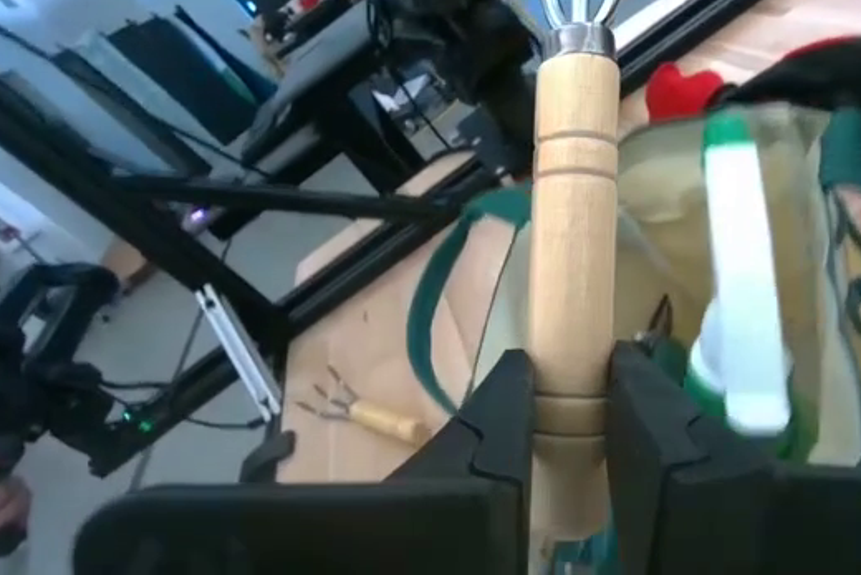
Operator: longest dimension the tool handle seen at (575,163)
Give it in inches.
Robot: 3.1 in
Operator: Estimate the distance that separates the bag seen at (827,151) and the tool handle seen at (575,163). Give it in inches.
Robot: 3.8 in
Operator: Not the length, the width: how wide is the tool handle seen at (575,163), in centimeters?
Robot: 1.6 cm
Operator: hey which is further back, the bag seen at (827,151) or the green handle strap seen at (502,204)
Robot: the green handle strap
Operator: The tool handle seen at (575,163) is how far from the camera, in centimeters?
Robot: 10.0 cm
